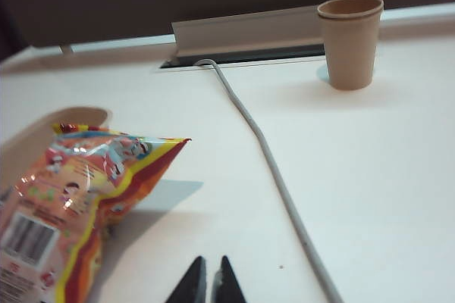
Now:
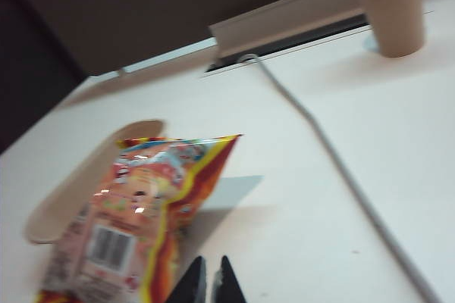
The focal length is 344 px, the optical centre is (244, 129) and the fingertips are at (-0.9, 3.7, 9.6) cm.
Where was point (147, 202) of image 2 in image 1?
[78, 195]
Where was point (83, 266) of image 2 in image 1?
out of view
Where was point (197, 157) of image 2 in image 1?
[140, 155]
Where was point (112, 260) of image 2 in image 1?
[29, 253]
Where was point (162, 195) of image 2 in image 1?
[96, 190]
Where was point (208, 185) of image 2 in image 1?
[147, 185]
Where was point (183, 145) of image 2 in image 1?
[128, 140]
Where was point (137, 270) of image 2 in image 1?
[56, 266]
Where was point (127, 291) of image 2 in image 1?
[40, 288]
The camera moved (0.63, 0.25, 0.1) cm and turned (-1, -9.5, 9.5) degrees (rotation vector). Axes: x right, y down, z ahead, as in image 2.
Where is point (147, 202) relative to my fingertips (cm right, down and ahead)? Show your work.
Same point in image 1: (78, 195)
Lens distortion: small
With the camera's turn undone = (78, 195) rotated by (1, 9.5, -9.5) degrees = (155, 205)
Disparity in x = 155 - 147 = 8 px, too small to triangulate
Depth by eye ≈ 24.5 cm
Right of the camera = (x - centre x) * depth / focal length = (147 - 244) * 24.5 / 344 = -6.9 cm
Down from the camera = (y - centre y) * depth / focal length = (202 - 129) * 24.5 / 344 = 5.2 cm
Offset = (right, down, depth) - fingertips = (-6.9, 5.2, 24.5) - (-0.9, 3.7, 9.6) = (-6.0, 1.5, 14.9) cm
Between the fingers? no
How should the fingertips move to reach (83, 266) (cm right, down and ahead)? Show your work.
Same point in image 1: out of view, so can't triangulate
Depth by eye ≈ 23.9 cm
Right of the camera = (x - centre x) * depth / focal length = (83 - 244) * 23.9 / 344 = -11.2 cm
Down from the camera = (y - centre y) * depth / focal length = (266 - 129) * 23.9 / 344 = 9.5 cm
Offset = (right, down, depth) - fingertips = (-11.2, 9.5, 23.9) - (-0.9, 3.7, 9.6) = (-10.3, 5.8, 14.3) cm
Between the fingers? no
